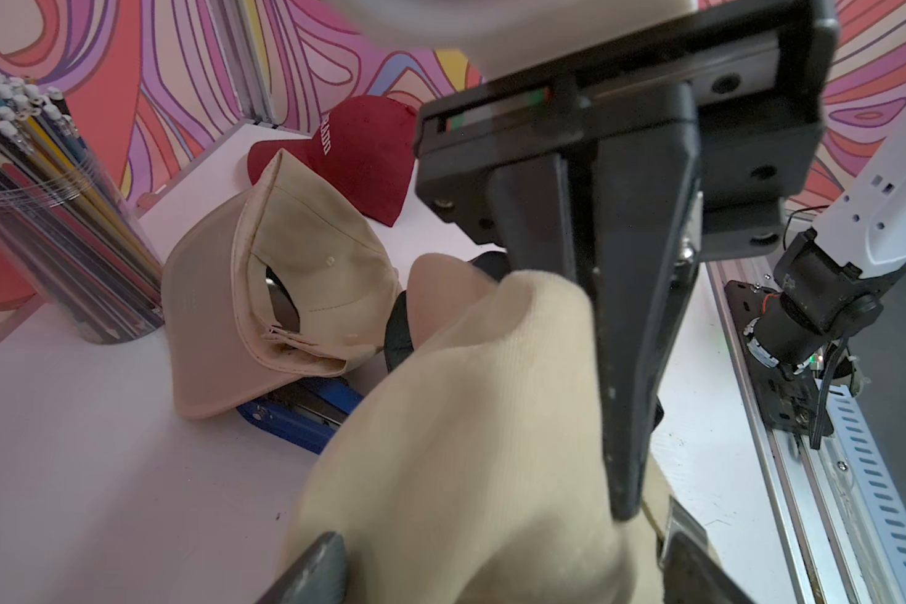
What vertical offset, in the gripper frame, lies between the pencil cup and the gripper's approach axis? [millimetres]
up by 9 millimeters
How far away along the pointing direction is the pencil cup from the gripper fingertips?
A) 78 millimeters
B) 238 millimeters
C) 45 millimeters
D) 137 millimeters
B
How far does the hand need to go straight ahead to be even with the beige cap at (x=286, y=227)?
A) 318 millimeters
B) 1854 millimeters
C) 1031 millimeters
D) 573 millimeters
A
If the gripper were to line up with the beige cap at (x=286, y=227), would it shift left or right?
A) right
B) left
B
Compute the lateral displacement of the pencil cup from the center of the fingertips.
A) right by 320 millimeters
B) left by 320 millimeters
B
